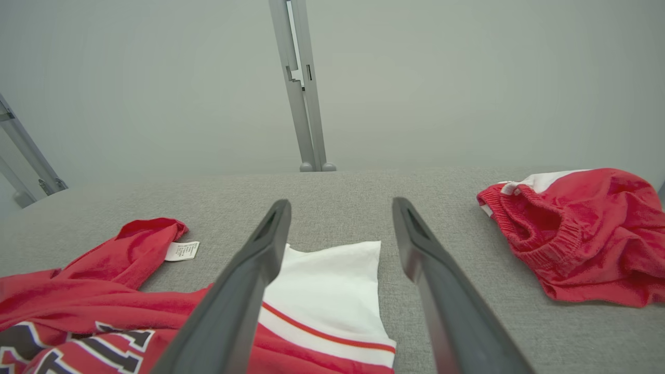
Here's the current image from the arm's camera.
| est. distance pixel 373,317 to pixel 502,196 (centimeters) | 17.9 |
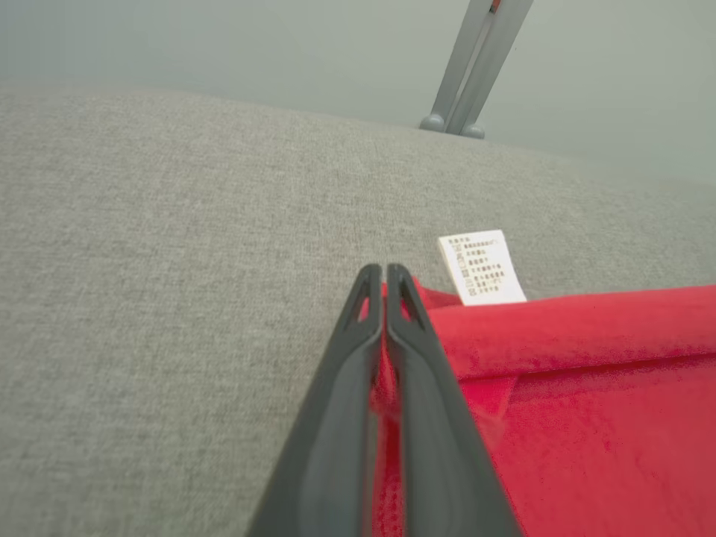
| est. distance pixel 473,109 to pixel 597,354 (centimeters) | 52.2 |
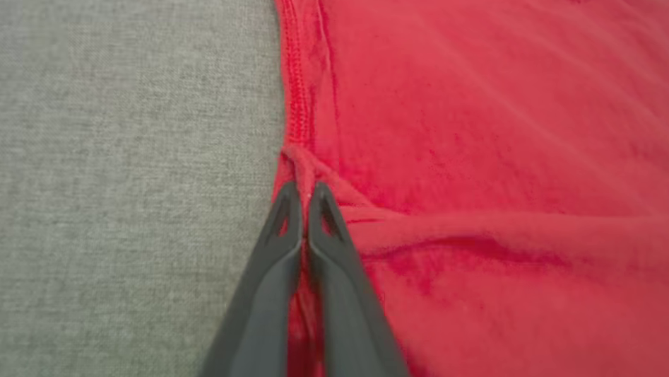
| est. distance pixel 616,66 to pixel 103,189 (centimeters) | 24.8 |
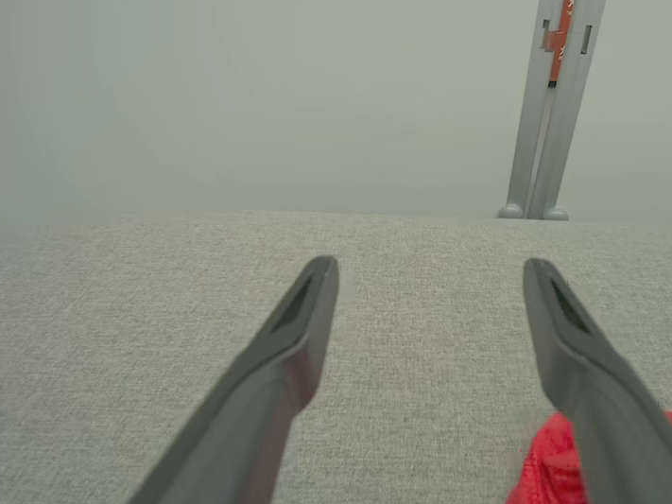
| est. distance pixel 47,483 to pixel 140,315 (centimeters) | 10.4 |
